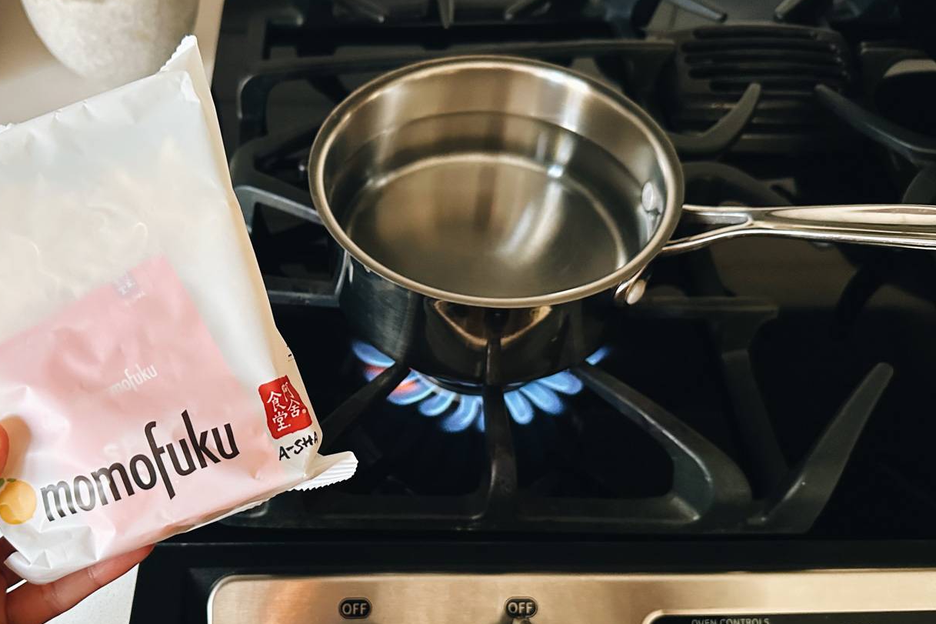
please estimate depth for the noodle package 47.2 centimetres
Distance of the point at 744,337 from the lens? 55.6 centimetres
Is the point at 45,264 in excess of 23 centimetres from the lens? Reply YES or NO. YES
